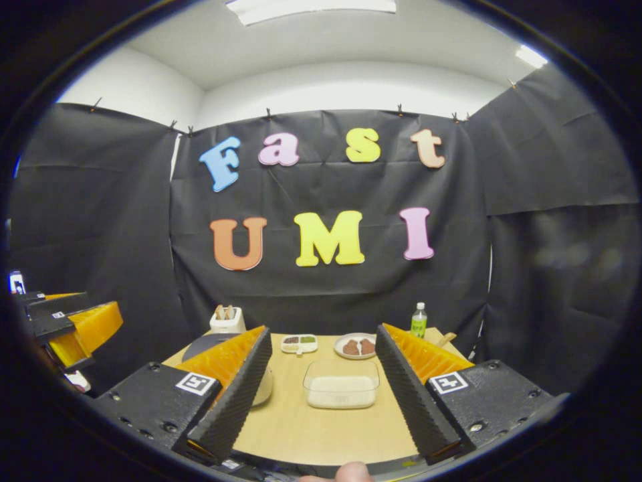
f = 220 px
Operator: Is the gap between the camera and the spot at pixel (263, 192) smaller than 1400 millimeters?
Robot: yes
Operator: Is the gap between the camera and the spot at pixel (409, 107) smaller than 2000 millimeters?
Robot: yes
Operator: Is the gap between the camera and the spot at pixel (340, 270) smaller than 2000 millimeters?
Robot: yes
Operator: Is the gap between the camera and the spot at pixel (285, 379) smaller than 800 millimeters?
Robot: yes
